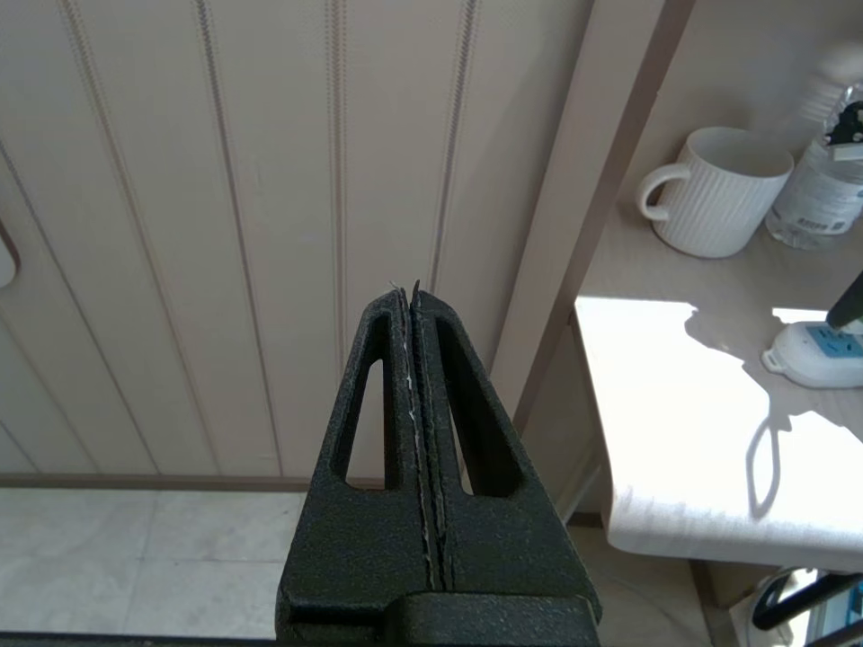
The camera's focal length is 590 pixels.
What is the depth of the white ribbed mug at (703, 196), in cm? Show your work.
True span: about 11.9 cm
Endpoints: (673, 246), (745, 131)
Span in pixels = sqrt((745 - 673)^2 + (246 - 131)^2) = 136 px
Distance = focal length * true span / span in pixels = 590 * 11.9 / 136 = 51.6 cm
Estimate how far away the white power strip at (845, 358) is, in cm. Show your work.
True span: about 4.3 cm
Endpoints: (845, 332), (845, 387)
Span in pixels = 387 - 332 = 55 px
Distance = focal length * true span / span in pixels = 590 * 4.3 / 55 = 46.1 cm
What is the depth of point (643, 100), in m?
0.377
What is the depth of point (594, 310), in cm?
50.3
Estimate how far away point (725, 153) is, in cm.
53.4
